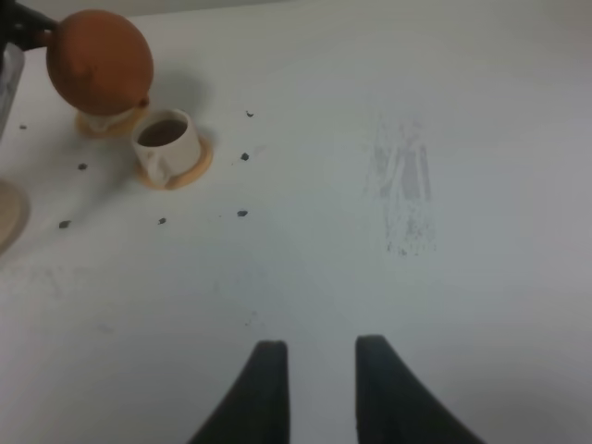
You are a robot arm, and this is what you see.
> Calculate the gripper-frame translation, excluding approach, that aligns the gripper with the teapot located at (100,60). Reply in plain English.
15.3 cm left and 2.6 cm up, roughly.
